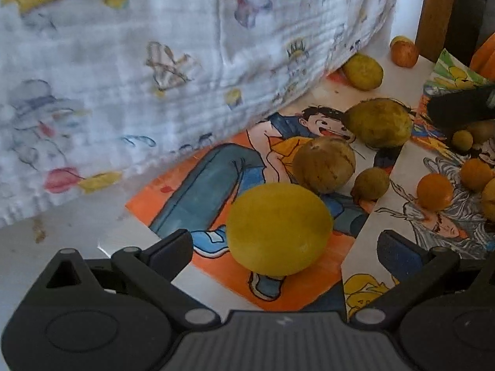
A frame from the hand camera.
Distance of the striped brown fruit at pixel (324,164) from the lens, in cm? Number only. Answer: 21.1
Camera distance of the small mango at pixel (362,71), in cm? Number only. Answer: 41.4
Tell me how far into the scene the apple sits, measured from the camera. Use cm. Number only. Answer: 56.7
